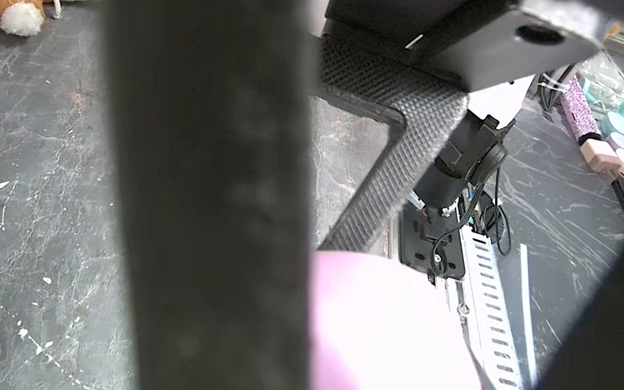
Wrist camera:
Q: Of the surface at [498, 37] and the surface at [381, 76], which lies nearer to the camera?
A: The surface at [498, 37]
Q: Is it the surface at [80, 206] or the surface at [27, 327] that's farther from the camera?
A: The surface at [80, 206]
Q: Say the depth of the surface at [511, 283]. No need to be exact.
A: About 477 mm
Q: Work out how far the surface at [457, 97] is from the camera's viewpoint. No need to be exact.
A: About 115 mm
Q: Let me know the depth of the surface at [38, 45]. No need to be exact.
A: About 499 mm
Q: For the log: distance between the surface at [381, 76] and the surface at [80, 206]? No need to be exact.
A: About 371 mm
